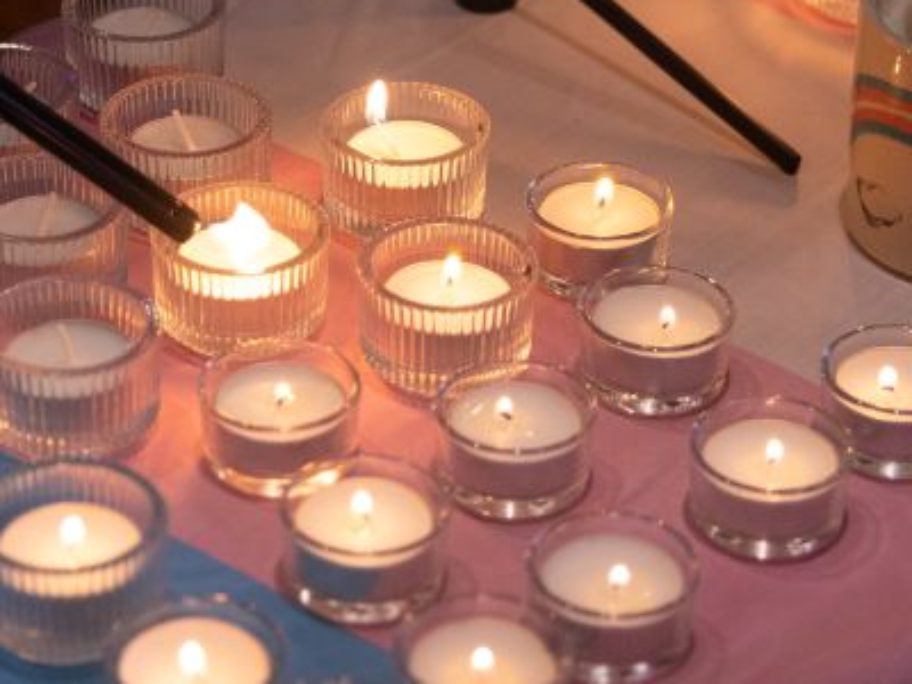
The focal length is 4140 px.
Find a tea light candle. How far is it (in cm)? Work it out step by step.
Position in the image: (614, 593)
Opposite edges: (566, 520), (664, 671)
Size in pixels = √((664 − 566)² + (671 − 520)²) = 180 px
Actual size ≈ 4.8 cm
Depth = focal length × actual size ÷ size in pixels = 4140 × 4.8 ÷ 180 = 110.4 cm
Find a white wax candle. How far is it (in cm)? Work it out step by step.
Position in the image: (194, 669)
Opposite edges: (115, 669), (272, 666)
Size in pixels = √((272 − 115)² + (669 − 666)²) = 157 px
Actual size ≈ 4.1 cm
Depth = focal length × actual size ÷ size in pixels = 4140 × 4.1 ÷ 157 = 108.1 cm
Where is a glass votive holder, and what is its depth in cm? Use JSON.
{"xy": [64, 559], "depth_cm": 111.4}
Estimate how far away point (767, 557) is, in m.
1.155
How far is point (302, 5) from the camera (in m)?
1.425
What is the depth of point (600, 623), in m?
1.104
